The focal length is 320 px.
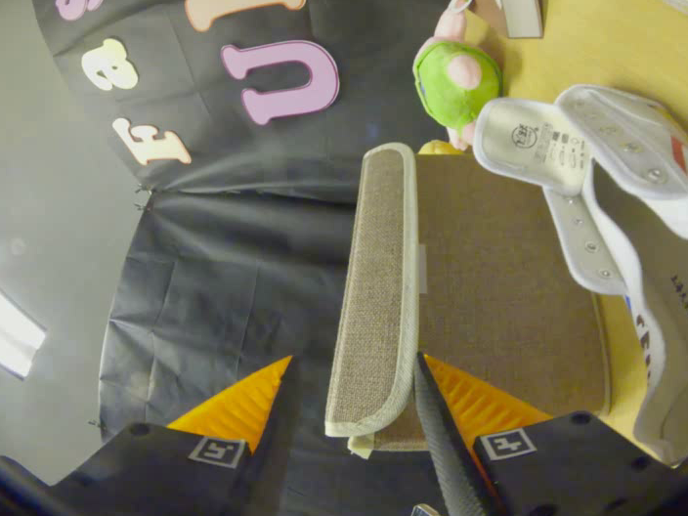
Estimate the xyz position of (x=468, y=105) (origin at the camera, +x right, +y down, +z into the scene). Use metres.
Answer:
(0.144, -0.201, 0.311)

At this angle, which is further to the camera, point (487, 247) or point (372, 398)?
point (487, 247)

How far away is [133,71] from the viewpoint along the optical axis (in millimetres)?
691

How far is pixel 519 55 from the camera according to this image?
249 mm

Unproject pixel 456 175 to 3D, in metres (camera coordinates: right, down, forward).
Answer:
(0.090, -0.075, 0.238)

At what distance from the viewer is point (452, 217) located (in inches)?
8.43

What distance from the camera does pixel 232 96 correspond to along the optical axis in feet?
2.62

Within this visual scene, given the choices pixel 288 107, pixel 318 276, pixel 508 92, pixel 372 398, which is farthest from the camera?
pixel 318 276

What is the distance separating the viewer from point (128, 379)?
0.96 metres

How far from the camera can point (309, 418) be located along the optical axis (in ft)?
2.68

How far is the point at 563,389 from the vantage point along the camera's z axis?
0.14 metres

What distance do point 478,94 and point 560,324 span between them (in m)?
0.29

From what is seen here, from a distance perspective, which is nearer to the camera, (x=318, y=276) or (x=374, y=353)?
(x=374, y=353)

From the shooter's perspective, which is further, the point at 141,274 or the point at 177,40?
the point at 141,274

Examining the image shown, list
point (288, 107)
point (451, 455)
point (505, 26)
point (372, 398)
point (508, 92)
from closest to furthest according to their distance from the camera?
point (451, 455) → point (372, 398) → point (505, 26) → point (508, 92) → point (288, 107)

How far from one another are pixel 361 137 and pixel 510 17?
0.75 metres

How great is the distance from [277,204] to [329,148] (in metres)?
0.32

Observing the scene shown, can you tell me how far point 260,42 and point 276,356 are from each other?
1010 millimetres

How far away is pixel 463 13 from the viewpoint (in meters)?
0.26

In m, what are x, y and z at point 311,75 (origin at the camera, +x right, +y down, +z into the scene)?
(-0.093, -0.550, 0.718)

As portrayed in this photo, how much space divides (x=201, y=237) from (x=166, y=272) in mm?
213

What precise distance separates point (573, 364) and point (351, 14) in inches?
32.45

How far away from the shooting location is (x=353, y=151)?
94.6 cm
